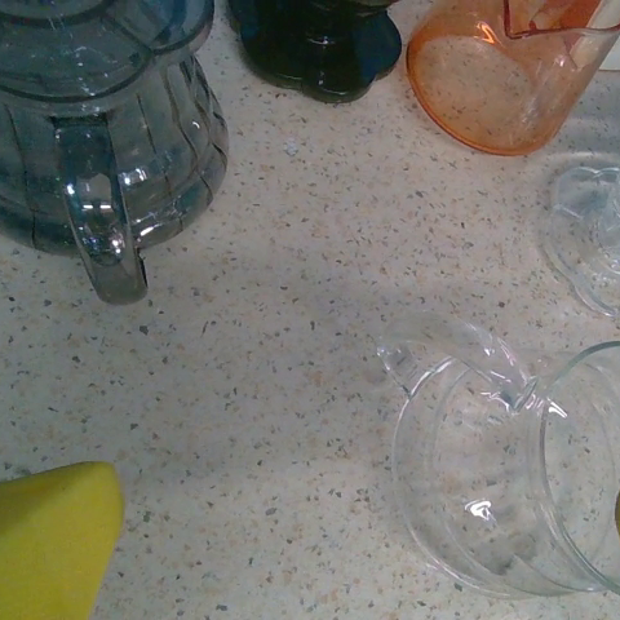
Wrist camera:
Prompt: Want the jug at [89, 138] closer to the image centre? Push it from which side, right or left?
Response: left

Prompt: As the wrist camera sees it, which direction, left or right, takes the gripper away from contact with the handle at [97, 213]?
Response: right

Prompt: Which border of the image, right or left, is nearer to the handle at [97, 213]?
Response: left

